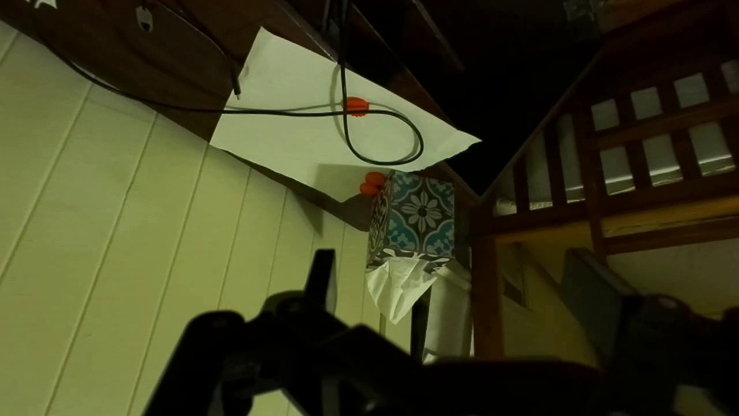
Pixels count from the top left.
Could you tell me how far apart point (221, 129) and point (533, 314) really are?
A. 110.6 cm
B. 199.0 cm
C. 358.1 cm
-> A
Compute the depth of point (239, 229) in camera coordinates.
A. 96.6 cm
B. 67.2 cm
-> B
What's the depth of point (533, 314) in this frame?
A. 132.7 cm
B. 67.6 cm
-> A
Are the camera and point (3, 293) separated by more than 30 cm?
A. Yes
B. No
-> A
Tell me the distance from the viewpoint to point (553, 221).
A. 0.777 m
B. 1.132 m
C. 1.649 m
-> B
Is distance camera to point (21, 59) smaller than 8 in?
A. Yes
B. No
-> B
